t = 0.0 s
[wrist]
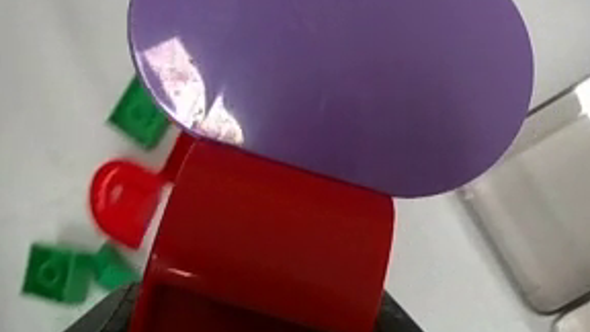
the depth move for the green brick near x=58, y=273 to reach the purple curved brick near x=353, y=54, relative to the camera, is closer
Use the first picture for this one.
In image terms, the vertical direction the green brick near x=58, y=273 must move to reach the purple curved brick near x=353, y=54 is up.
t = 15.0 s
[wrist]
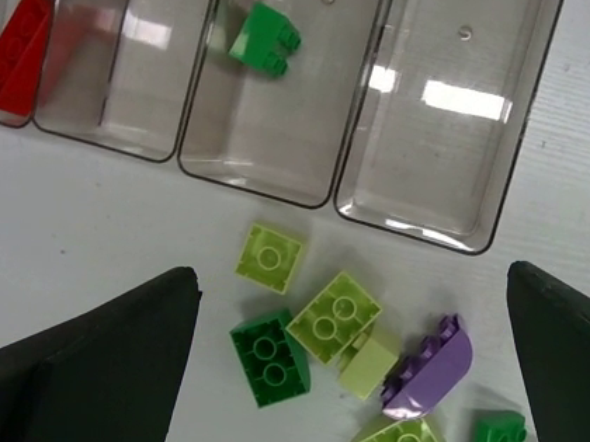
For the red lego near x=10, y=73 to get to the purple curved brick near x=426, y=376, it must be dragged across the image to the right.
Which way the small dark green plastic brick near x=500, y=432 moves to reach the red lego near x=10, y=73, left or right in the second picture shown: left.
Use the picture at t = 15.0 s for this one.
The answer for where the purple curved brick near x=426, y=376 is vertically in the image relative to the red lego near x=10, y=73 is down.
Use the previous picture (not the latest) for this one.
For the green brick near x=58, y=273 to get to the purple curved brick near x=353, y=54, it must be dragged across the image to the right.
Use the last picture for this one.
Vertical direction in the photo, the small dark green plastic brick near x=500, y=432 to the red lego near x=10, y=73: up.
